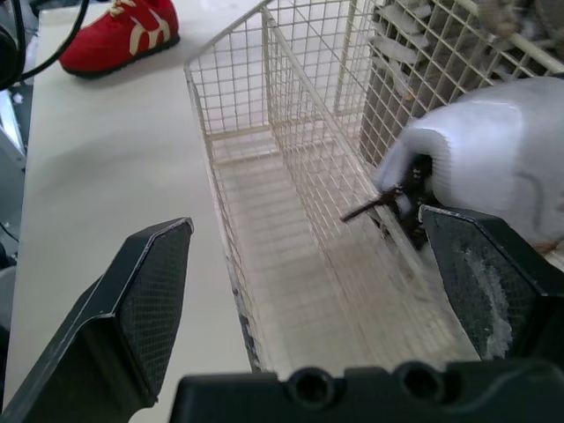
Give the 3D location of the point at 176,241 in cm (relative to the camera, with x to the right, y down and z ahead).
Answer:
(-2.7, 0.8, 9.0)

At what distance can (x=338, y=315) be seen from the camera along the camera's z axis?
0.856 feet

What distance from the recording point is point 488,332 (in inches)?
2.81

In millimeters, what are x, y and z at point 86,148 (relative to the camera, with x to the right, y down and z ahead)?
(-200, -63, 353)

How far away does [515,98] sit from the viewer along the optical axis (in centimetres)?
10.6

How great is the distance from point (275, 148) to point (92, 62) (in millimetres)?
250

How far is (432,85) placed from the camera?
0.209 meters

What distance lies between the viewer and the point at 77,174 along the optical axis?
1.090ft

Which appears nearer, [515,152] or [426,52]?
[515,152]

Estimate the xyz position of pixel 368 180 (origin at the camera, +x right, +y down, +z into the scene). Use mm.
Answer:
(36, -12, 144)

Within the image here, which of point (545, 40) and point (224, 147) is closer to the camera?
point (545, 40)

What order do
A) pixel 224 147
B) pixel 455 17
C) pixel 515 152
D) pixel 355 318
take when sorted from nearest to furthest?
pixel 515 152 → pixel 455 17 → pixel 355 318 → pixel 224 147

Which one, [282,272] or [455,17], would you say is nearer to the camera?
[455,17]

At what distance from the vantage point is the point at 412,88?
0.224 meters

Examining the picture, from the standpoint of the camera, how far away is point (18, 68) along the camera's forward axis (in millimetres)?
302

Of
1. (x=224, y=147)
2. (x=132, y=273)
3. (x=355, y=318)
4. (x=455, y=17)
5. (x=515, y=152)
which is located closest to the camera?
(x=132, y=273)

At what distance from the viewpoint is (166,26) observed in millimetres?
438

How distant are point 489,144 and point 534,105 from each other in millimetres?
22

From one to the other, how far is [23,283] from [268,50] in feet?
0.870

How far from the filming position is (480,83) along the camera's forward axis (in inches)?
6.64

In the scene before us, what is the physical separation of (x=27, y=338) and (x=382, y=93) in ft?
1.019

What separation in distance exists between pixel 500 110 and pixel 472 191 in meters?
0.027

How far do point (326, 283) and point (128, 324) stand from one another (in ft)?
0.746
